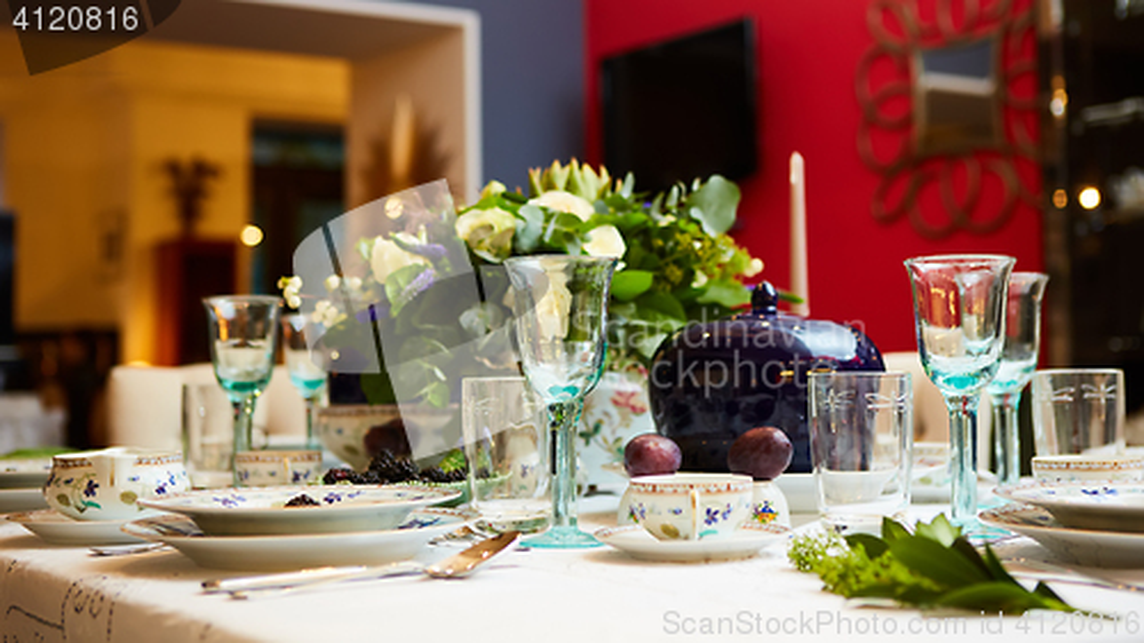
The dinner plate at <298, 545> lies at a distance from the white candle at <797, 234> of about 0.76m.
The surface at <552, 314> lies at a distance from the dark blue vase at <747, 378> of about 0.31m.
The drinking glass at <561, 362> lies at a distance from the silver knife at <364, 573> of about 0.25m.
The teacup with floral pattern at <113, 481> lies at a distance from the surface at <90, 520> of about 0.04m.
